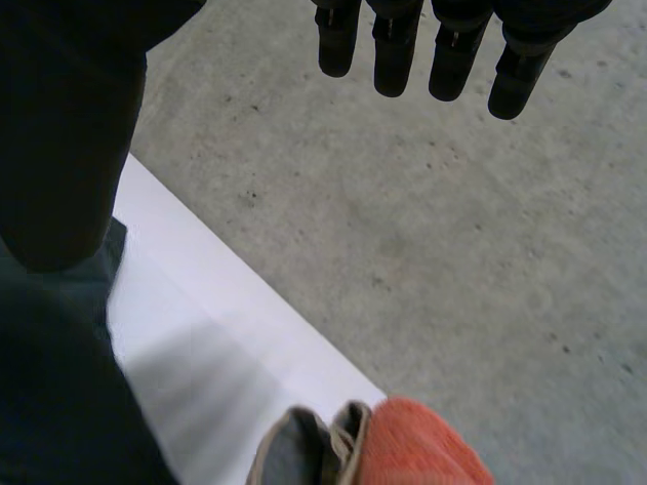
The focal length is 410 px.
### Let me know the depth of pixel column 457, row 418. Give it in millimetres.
Somewhere near 539 mm.

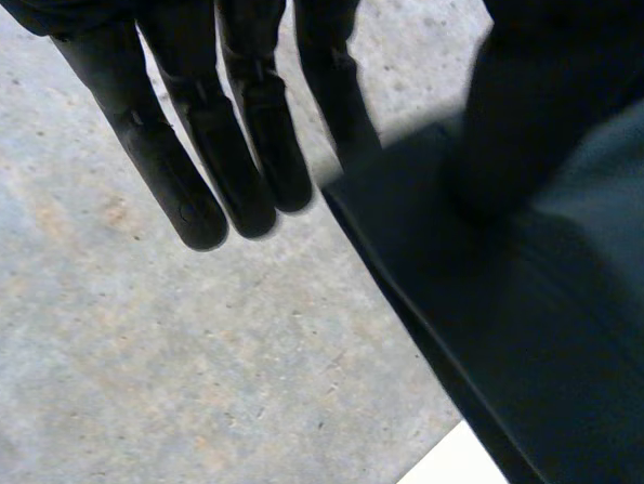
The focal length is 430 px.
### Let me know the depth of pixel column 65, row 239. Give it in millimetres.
Somewhere near 421 mm.

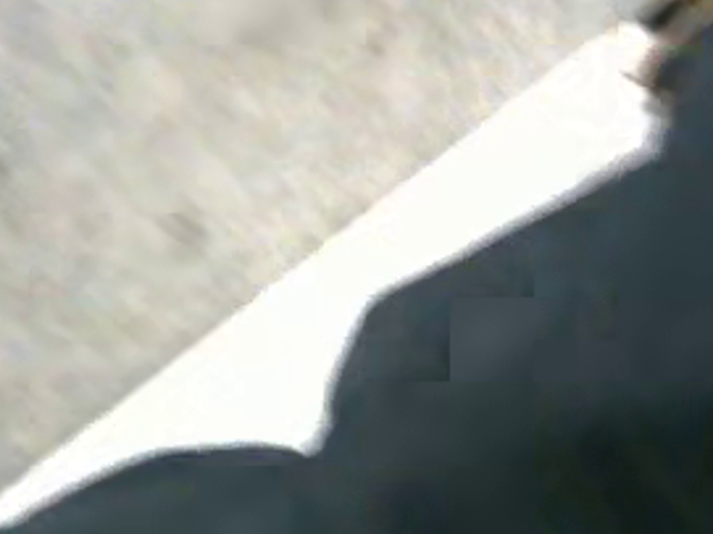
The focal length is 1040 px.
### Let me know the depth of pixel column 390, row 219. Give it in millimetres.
Somewhere near 763 mm.

